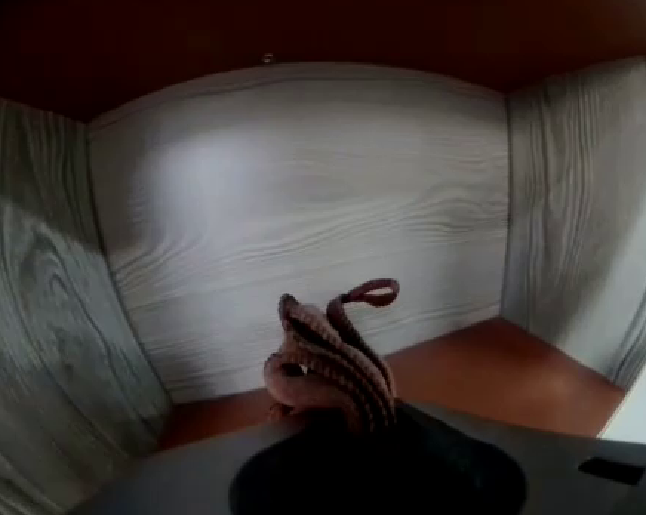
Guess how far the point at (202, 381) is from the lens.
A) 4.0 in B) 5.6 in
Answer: B) 5.6 in
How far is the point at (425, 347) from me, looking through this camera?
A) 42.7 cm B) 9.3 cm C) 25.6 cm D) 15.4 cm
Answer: D) 15.4 cm
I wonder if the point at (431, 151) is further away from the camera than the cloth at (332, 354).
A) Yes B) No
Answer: A) Yes
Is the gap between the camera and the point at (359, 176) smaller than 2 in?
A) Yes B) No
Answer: B) No
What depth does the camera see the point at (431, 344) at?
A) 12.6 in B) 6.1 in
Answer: B) 6.1 in
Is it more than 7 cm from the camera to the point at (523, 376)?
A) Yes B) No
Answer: A) Yes
